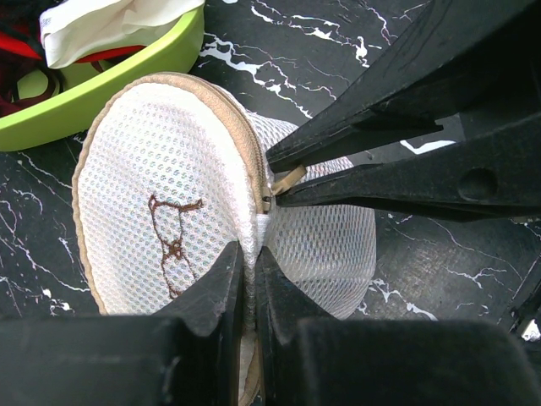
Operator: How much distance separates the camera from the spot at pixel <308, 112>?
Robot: about 31.5 centimeters
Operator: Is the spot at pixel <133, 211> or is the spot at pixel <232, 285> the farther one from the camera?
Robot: the spot at pixel <133, 211>
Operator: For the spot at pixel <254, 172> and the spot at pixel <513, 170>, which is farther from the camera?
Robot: the spot at pixel <254, 172>
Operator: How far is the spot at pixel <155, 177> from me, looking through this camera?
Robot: about 17.0 centimeters
